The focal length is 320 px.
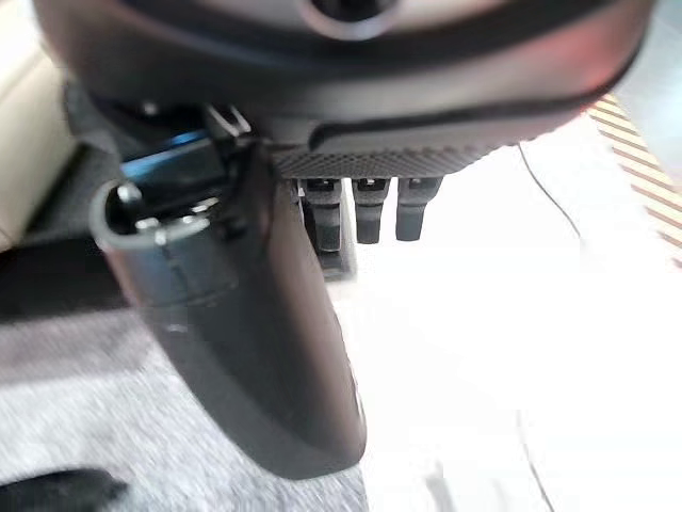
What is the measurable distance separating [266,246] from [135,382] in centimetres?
64.4

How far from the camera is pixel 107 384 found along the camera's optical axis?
0.570m

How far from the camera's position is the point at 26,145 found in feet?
1.460

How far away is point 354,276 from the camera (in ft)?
1.910

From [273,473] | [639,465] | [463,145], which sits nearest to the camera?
[463,145]

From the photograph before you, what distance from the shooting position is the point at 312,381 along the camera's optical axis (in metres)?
0.072

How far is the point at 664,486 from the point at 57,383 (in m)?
0.907

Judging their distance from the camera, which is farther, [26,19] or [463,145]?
[26,19]

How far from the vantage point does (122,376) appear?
573mm

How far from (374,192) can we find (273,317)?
91 millimetres

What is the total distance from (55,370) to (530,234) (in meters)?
0.917

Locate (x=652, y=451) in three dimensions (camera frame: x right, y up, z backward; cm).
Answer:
(35.7, -21.3, -35.5)

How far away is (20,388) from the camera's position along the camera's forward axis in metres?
0.588

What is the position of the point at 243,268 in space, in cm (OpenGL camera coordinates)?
(-1.6, -0.1, -5.3)

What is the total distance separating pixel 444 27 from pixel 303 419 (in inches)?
3.04

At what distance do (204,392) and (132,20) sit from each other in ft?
0.202

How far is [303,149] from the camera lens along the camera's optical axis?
2.66 inches

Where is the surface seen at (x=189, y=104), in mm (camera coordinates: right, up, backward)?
(-22, 24, -48)

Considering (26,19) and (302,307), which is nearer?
(302,307)

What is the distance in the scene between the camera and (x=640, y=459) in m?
0.353

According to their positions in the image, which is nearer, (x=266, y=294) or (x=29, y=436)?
(x=266, y=294)

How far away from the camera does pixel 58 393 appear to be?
0.573 meters

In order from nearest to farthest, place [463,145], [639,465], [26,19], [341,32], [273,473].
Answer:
1. [341,32]
2. [463,145]
3. [273,473]
4. [639,465]
5. [26,19]
